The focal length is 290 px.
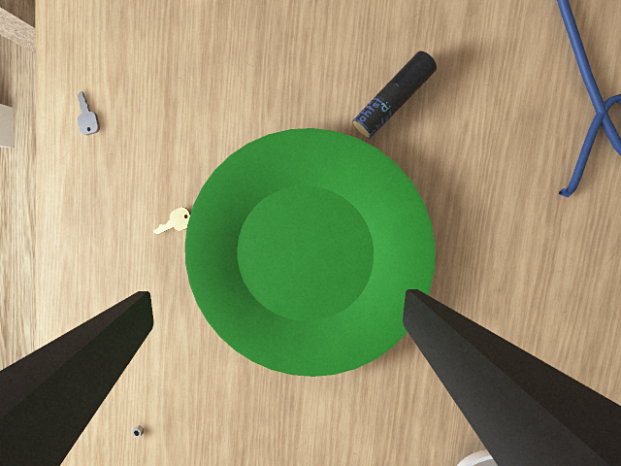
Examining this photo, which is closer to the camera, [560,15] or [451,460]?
[560,15]

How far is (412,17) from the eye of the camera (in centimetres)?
24.8

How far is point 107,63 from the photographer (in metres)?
0.264

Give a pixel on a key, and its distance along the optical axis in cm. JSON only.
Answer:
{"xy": [176, 220], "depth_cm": 27.0}

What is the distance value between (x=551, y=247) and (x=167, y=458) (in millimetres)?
420

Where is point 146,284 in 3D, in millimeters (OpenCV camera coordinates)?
(-171, 53, 281)

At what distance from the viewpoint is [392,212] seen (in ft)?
0.825

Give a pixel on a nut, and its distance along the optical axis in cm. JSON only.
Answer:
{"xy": [136, 432], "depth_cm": 29.4}

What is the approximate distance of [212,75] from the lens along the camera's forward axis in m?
0.260

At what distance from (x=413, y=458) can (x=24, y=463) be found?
1.039 ft

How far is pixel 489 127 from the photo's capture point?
9.96 inches

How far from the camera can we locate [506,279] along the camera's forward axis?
26.3cm

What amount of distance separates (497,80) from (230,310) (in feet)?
0.977

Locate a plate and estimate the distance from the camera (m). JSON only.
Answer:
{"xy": [309, 251], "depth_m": 0.265}

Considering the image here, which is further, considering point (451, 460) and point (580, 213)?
point (451, 460)

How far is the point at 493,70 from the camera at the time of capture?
0.249 meters

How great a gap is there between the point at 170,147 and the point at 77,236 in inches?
5.50

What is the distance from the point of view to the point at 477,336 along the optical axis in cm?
9.0

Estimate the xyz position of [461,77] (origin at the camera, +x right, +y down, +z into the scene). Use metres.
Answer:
(0.119, -0.127, 0.250)

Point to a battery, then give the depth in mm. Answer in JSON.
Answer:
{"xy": [395, 93], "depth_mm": 234}
